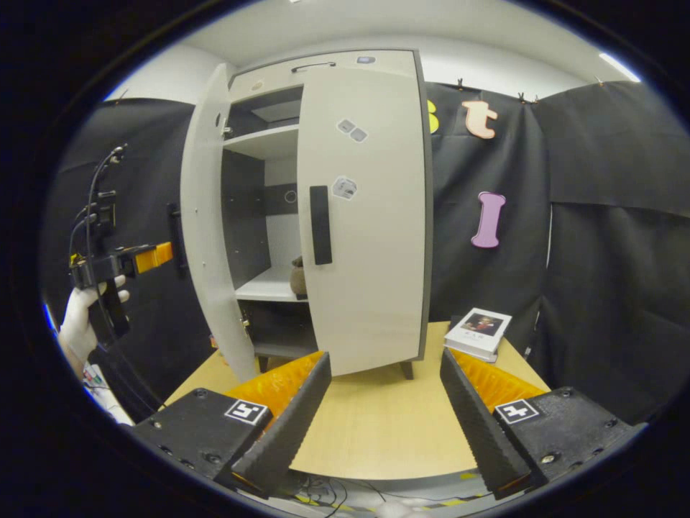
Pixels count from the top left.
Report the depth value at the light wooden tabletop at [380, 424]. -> Depth: 0.42 m.
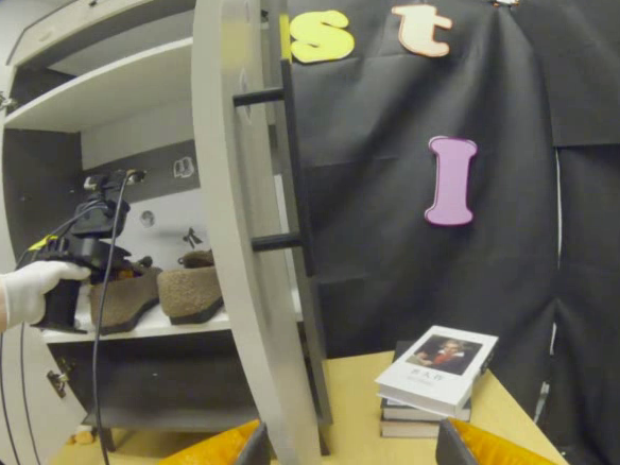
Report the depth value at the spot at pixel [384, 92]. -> Depth: 0.91 m.
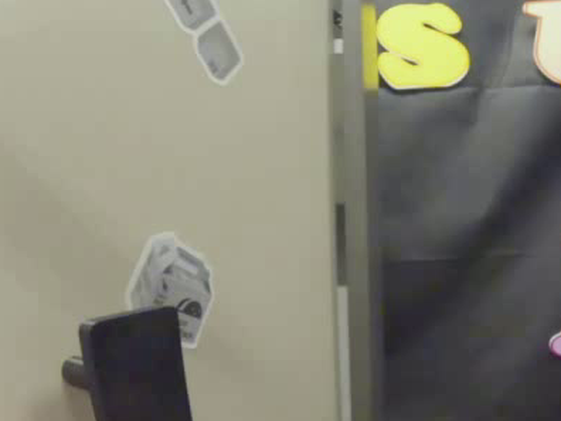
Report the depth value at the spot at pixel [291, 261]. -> Depth: 0.27 m.
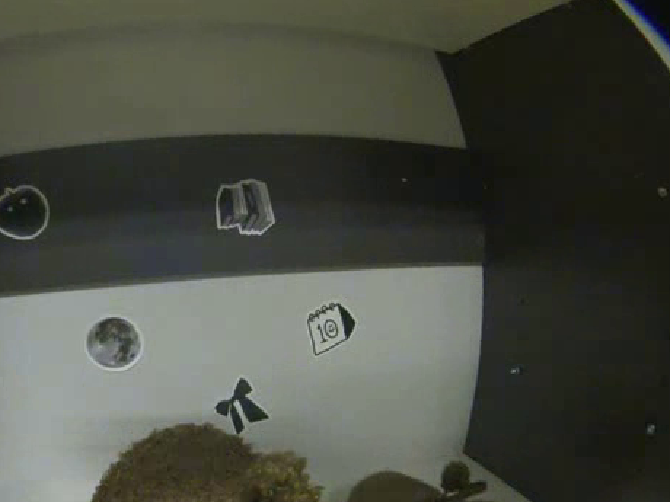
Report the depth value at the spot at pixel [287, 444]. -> Depth: 0.37 m.
